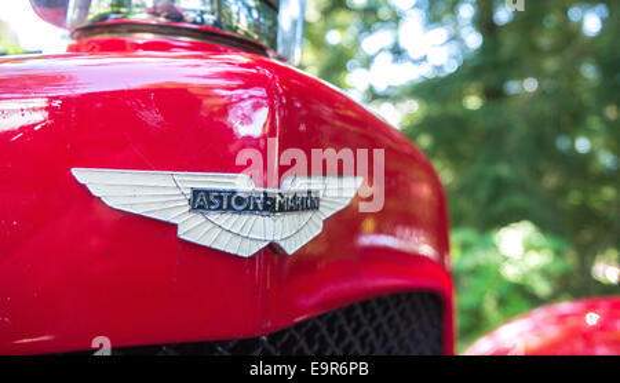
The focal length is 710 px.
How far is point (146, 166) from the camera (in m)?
0.442
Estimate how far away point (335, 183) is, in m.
0.505
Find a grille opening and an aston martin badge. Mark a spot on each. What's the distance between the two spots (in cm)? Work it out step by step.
Grille opening: at (335, 332), depth: about 56.7 cm
Aston martin badge: at (226, 204), depth: about 44.5 cm
Offset in the image plane: about 12.7 cm
Depth offset = 56.7 - 44.5 = 12.2 cm
Total distance = sqrt(offset in the image plane^2 + depth offset^2) = sqrt(12.7^2 + 12.2^2) = 17.6 cm
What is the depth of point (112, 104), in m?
0.449
